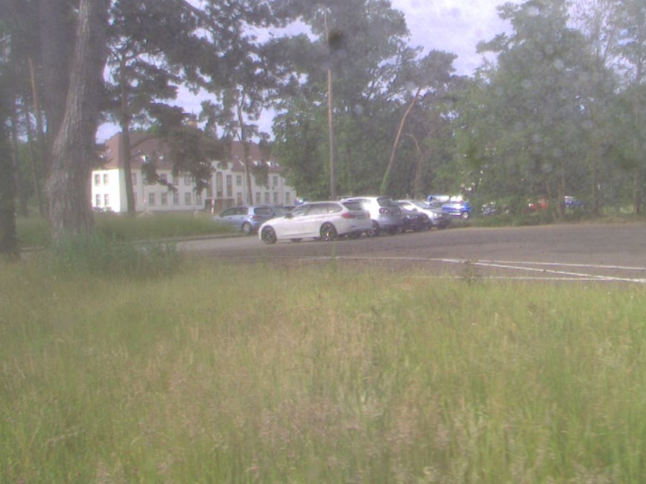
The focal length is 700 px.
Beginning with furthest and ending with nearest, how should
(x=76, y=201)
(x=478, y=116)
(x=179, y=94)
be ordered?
(x=179, y=94) > (x=478, y=116) > (x=76, y=201)

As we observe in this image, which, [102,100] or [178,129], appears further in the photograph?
[178,129]

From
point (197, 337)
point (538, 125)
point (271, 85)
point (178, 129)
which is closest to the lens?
point (197, 337)

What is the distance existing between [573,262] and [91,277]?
7869 millimetres

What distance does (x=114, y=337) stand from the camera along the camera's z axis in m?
6.20

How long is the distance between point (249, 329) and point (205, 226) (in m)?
31.1

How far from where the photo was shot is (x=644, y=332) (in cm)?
460

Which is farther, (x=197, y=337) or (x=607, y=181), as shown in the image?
(x=607, y=181)

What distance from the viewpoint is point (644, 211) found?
27.8 metres

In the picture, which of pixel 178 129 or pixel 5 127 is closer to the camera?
pixel 5 127

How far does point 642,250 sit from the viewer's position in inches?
559

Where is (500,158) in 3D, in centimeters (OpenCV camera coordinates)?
(808, -364, 3110)

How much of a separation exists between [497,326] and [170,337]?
2.89m

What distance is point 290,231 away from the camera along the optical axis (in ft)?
87.1

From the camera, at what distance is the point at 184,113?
44.7 metres

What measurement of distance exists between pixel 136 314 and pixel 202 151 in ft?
117

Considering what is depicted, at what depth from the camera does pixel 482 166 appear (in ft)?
97.1

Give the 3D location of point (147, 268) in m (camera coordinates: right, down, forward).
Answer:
(-2.14, 0.31, 9.16)

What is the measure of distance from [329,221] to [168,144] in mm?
17441

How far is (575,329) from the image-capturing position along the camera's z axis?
5086 millimetres

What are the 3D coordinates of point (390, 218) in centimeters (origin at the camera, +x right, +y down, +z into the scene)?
(270, -90, 2745)

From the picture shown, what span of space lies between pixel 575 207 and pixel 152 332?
91.0 feet

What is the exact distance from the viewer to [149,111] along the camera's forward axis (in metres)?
46.0
